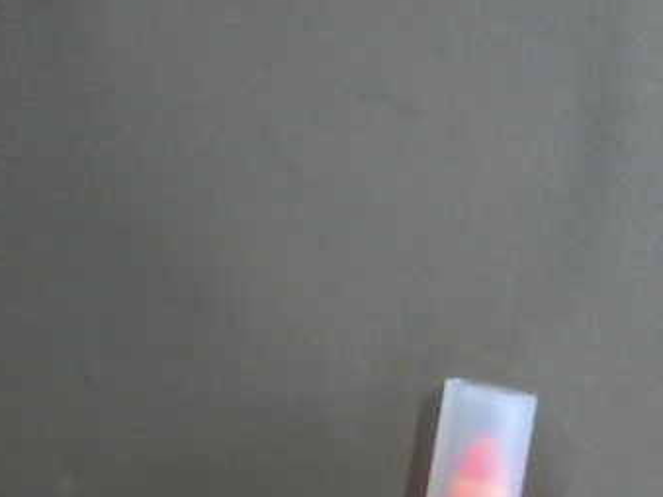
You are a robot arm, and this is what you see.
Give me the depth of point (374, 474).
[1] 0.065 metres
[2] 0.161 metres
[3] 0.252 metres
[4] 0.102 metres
[2]
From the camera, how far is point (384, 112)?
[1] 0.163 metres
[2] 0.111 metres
[1]
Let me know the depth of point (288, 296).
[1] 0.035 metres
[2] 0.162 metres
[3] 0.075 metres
[2]
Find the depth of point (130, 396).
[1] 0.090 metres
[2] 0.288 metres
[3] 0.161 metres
[3]
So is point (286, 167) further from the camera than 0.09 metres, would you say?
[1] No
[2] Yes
[2]
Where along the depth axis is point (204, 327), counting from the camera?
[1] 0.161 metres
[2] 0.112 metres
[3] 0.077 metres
[1]
